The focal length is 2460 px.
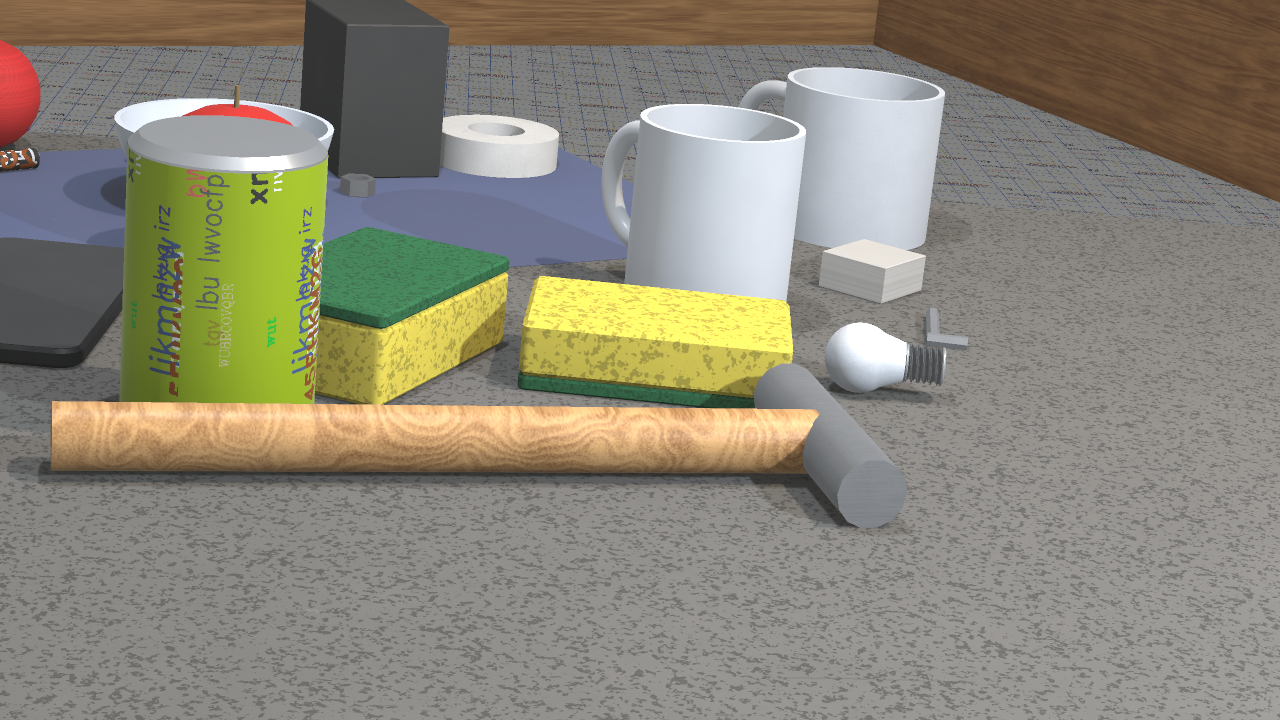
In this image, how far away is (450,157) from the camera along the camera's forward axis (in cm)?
135.9

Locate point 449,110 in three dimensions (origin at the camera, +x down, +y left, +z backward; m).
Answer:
(-0.443, 0.338, -4.364)

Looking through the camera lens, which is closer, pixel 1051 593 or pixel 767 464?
pixel 1051 593

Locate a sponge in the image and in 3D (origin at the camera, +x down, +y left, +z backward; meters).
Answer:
[650,343], at (-0.007, -0.004, -1.004)

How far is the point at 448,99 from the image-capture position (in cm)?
445.1

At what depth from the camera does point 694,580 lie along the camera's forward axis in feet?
2.750

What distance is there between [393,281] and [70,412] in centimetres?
17.8

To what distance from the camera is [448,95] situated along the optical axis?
4.484 metres

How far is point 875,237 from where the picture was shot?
1.276 m

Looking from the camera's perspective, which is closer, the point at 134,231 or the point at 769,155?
the point at 134,231

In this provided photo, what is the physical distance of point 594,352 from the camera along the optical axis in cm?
100.6

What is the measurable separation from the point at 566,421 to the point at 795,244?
0.392 m

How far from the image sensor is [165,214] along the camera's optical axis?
0.893m

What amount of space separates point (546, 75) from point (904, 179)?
351.5 cm

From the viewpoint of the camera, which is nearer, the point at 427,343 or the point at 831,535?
the point at 831,535

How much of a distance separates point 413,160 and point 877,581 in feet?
1.812

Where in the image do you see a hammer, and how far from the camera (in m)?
(497, 440), 0.902 m

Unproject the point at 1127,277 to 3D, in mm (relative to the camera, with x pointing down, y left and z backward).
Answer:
(-43, -253, -1278)

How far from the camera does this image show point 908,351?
1.042 m
